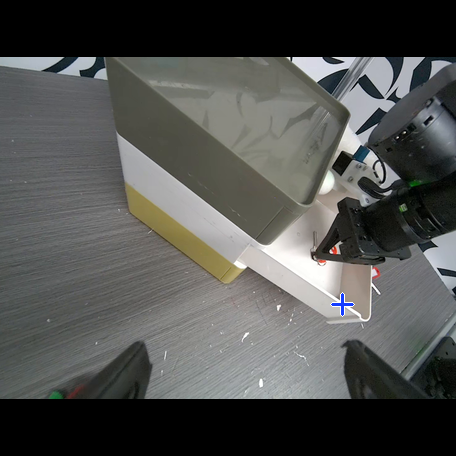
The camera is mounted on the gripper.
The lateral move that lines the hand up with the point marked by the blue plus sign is five inches right.
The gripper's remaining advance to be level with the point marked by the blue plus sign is five inches.
